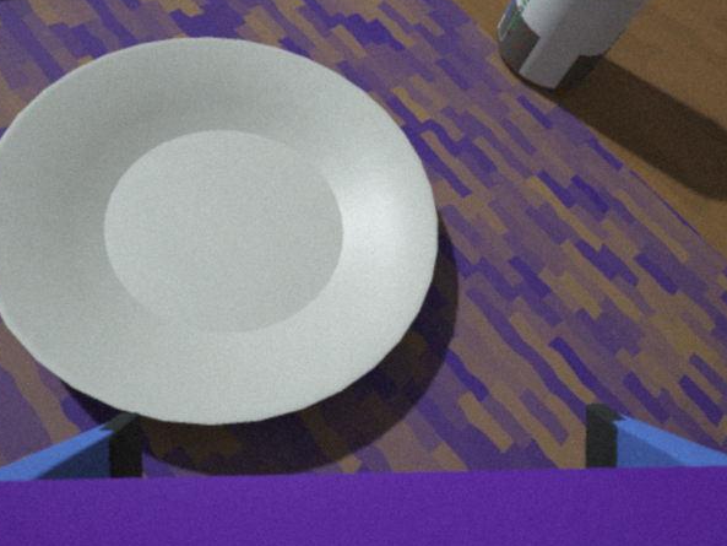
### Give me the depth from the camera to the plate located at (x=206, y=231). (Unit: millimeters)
242 millimeters

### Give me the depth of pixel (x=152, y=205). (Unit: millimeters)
241 millimeters

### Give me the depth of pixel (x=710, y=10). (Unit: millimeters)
416 millimeters

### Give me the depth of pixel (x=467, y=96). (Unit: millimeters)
318 millimeters

